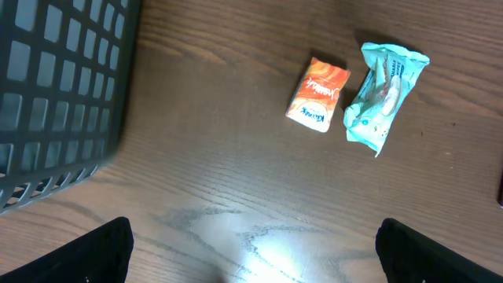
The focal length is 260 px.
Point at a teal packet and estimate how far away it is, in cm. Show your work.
Location: (397, 64)
Edge pixels: (348, 140), (400, 47)
Size in pixels = √((400 − 348)² + (140 − 47)²) = 107 px
True size ≈ 11.7 cm
Depth = focal length × true size ÷ size in pixels = 260 × 11.7 ÷ 107 = 28.4 cm
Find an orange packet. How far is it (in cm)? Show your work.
Location: (313, 103)
Edge pixels: (305, 125), (329, 64)
Size in pixels = √((329 − 305)² + (125 − 64)²) = 66 px
True size ≈ 7.3 cm
Depth = focal length × true size ÷ size in pixels = 260 × 7.3 ÷ 66 = 28.8 cm
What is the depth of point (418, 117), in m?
0.307
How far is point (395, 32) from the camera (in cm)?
30.8
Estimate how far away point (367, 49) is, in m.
0.286
